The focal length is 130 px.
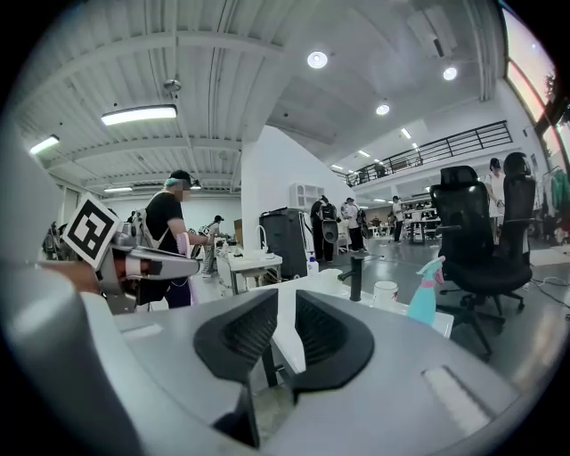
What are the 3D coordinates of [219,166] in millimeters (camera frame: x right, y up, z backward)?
(-1841, 1588, -3227)

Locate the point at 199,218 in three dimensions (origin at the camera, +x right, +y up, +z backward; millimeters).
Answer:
(-2935, 208, -4018)

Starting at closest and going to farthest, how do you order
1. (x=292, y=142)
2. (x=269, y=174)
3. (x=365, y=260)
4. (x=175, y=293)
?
(x=175, y=293), (x=365, y=260), (x=269, y=174), (x=292, y=142)

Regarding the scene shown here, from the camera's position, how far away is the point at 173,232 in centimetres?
72.3

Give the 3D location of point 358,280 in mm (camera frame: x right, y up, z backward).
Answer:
(267, -209, -453)

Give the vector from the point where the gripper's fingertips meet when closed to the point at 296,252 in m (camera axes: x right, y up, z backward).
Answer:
(0.121, -0.324, -1.694)

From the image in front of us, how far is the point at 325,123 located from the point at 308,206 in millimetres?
4655

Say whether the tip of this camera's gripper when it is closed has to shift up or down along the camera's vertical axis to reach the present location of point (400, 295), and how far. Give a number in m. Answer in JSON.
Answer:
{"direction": "down", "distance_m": 0.693}

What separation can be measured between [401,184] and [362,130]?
291.3cm

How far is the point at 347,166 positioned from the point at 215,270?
7.80 m

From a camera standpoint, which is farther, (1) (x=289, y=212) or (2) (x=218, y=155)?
(2) (x=218, y=155)

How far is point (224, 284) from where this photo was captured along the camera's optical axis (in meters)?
1.98

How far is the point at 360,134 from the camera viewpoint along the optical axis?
4.91 m

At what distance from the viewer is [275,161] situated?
3.12 metres

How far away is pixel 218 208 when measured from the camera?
14.194 feet

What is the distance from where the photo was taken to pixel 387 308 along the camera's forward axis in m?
0.32

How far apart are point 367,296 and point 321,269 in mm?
1954

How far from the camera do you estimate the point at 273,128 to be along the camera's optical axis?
316.8 centimetres

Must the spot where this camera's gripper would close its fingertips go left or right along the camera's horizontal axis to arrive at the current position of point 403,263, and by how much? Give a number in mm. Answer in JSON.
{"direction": "right", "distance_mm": 2141}

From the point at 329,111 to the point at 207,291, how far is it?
710.3 cm

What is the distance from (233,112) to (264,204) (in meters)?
1.81

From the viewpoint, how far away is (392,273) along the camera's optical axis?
1.67m

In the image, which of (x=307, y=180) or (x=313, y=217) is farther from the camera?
(x=307, y=180)

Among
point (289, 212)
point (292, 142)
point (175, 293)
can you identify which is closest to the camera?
point (175, 293)

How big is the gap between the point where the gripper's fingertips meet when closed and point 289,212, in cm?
172.9

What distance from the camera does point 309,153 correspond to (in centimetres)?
371.1

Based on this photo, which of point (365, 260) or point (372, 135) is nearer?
point (365, 260)
